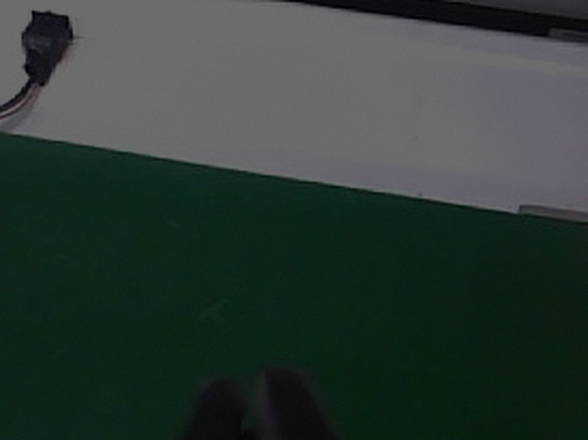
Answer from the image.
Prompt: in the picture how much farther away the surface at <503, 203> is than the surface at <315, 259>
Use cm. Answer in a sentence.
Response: Subtracting the depth of the surface at <315, 259> from that of the surface at <503, 203> gives 10.8 cm.

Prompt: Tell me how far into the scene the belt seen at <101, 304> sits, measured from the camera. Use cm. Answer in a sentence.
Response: From the viewpoint of this photo, the belt seen at <101, 304> is 36.7 cm away.

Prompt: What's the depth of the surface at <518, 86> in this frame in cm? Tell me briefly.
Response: The surface at <518, 86> sits 53.5 cm from the camera.

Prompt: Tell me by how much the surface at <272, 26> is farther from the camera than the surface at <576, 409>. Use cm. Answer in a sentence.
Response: Subtracting the depth of the surface at <576, 409> from that of the surface at <272, 26> gives 19.8 cm.

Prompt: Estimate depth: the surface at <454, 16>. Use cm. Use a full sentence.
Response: The distance between the camera and the surface at <454, 16> comes out to 57.4 cm.

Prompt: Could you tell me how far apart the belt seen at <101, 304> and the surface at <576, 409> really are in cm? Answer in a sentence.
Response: The segment joining the belt seen at <101, 304> and the surface at <576, 409> has a length of 16.3 cm.

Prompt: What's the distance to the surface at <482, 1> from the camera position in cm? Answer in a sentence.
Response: Measured from the camera, the surface at <482, 1> is 55.6 cm away.

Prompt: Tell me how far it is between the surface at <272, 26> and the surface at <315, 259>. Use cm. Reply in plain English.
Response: Straight-line distance, the surface at <272, 26> to the surface at <315, 259>: 20.8 cm.

